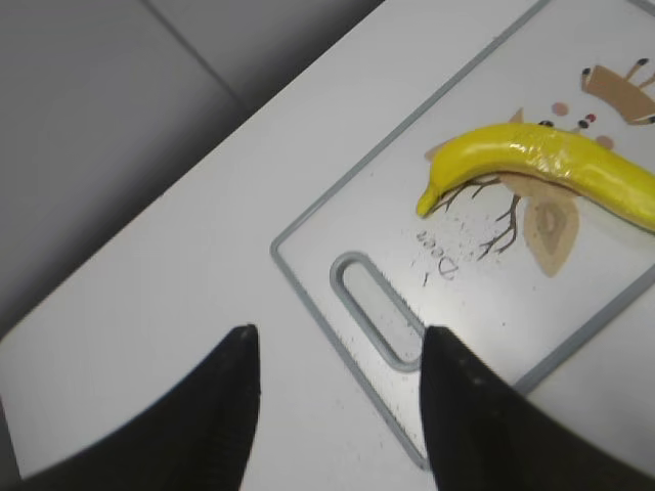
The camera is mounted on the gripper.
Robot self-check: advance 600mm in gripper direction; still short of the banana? no
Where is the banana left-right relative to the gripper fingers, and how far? 158mm to the right
